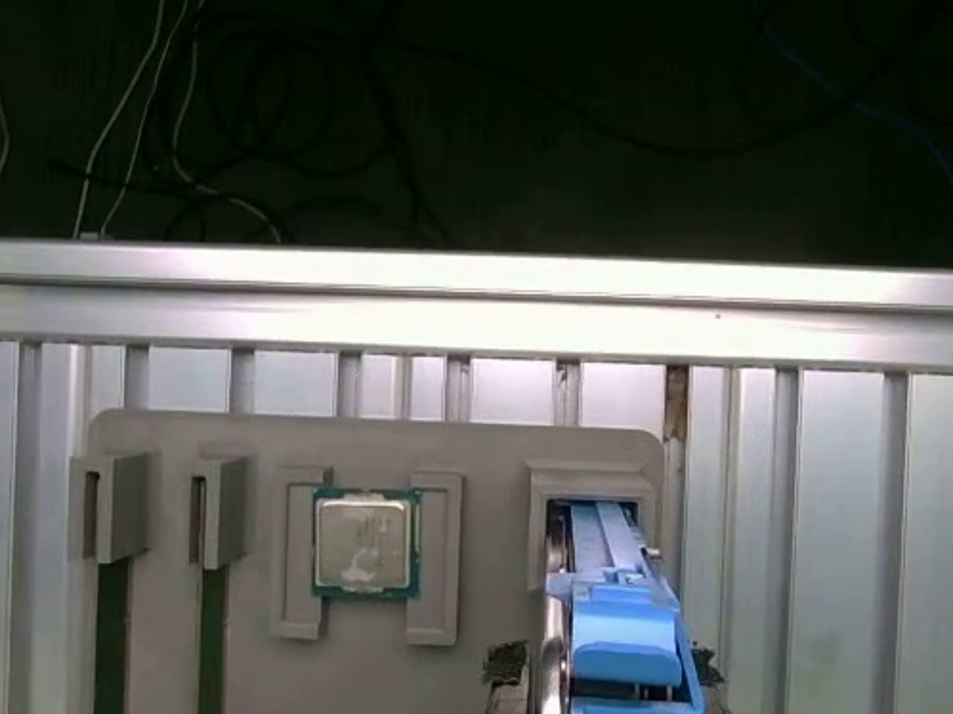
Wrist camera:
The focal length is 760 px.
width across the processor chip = 0.04m
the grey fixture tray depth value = 0.27m
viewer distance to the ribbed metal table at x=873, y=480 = 0.27m
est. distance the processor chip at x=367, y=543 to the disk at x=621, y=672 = 0.15m
